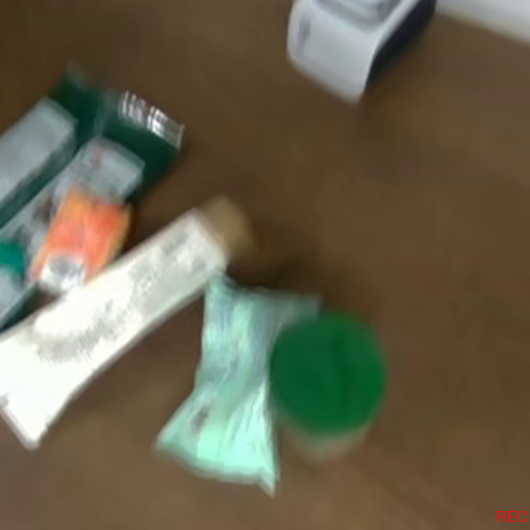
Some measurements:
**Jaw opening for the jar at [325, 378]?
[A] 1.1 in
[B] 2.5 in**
B

